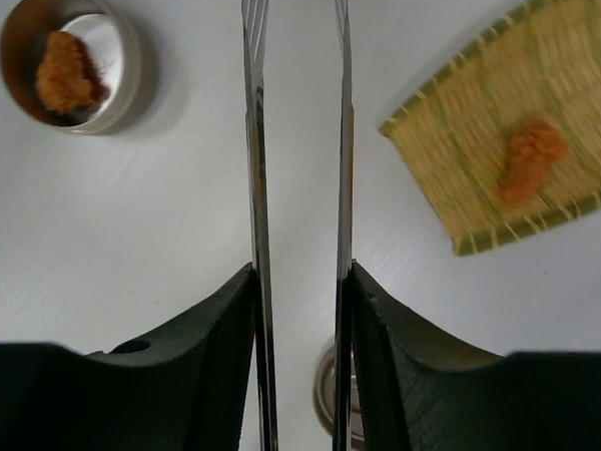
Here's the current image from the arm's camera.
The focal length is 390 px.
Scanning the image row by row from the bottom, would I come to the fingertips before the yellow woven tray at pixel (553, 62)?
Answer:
yes
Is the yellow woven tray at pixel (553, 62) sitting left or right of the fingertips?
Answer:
right
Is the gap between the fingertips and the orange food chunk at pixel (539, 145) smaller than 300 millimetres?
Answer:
yes
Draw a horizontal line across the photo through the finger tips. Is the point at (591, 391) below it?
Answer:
yes
